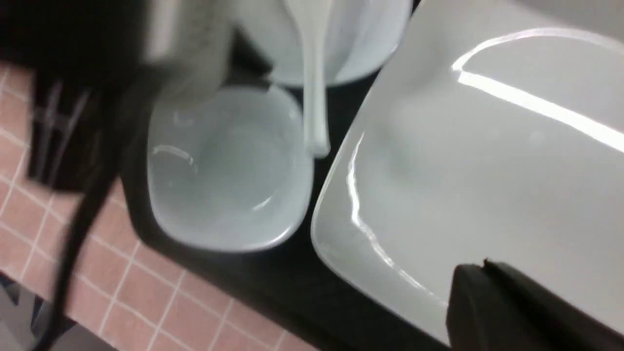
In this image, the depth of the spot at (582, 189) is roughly 0.28 m.
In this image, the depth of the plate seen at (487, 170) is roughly 0.29 m.
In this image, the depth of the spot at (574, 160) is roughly 0.28 m.
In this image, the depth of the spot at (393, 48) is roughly 0.30 m.
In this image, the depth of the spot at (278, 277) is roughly 0.34 m.
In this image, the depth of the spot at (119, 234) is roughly 0.38 m.
